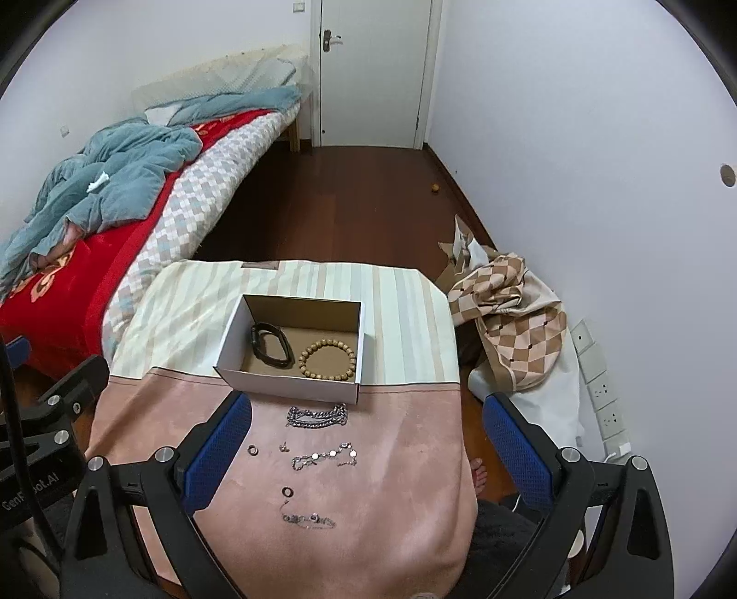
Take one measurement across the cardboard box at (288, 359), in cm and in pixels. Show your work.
True size ≈ 13.6 cm
Edge pixels: (285, 397), (293, 297)
Size in pixels = sqrt((293 - 285)^2 + (397 - 297)^2) = 100 px
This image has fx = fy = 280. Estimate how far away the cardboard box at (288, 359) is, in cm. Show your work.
Distance from the camera = focal length * true size / size in pixels = 280 * 13.6 / 100 = 38.1 cm
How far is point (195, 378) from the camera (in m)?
0.36
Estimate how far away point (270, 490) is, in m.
0.28
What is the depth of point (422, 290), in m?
0.48
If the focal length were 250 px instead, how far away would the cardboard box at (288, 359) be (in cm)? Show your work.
Distance from the camera = focal length * true size / size in pixels = 250 * 13.6 / 100 = 34.0 cm
